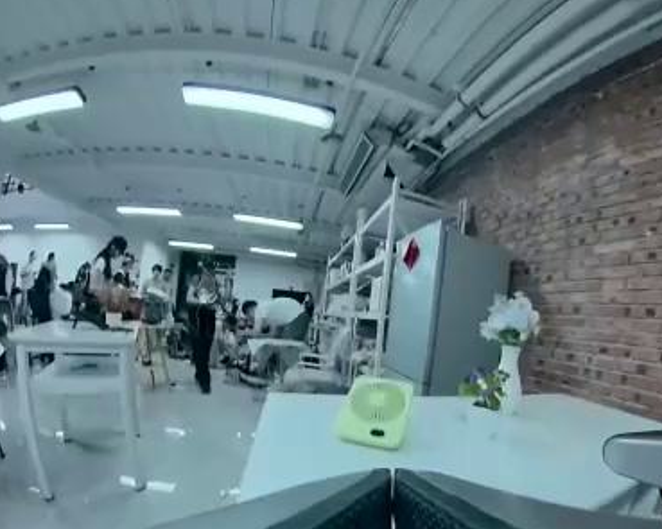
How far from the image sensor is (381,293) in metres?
1.865

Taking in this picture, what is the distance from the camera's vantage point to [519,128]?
1.596 m

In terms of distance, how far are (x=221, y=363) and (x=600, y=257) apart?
4.478 m

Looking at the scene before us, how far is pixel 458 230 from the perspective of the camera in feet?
6.464

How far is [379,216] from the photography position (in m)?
2.229

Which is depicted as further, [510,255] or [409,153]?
[409,153]

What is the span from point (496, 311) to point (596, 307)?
2.395 ft

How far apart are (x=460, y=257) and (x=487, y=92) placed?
1.302 meters

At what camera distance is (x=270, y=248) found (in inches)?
178.98

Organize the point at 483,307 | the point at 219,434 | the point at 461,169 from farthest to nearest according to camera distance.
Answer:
the point at 461,169 > the point at 219,434 > the point at 483,307

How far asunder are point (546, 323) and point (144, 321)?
343.9 centimetres

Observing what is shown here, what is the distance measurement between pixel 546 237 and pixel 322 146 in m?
2.643

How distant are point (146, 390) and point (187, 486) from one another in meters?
1.856

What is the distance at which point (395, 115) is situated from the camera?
8.160ft

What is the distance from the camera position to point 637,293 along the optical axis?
685mm

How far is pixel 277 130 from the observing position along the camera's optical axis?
3.023m

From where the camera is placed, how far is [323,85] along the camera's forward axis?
2278 mm

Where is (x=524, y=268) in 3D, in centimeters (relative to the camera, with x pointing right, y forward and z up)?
(112.9, 136.5, 3.0)

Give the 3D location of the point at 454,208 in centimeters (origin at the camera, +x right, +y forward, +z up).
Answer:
(93.5, 199.9, 46.6)

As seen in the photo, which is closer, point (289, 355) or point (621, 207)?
point (621, 207)

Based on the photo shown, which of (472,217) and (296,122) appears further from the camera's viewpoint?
(296,122)

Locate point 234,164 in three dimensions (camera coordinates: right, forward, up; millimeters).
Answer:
(-1294, 3684, 1354)

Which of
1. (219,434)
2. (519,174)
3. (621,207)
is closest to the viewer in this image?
(621,207)
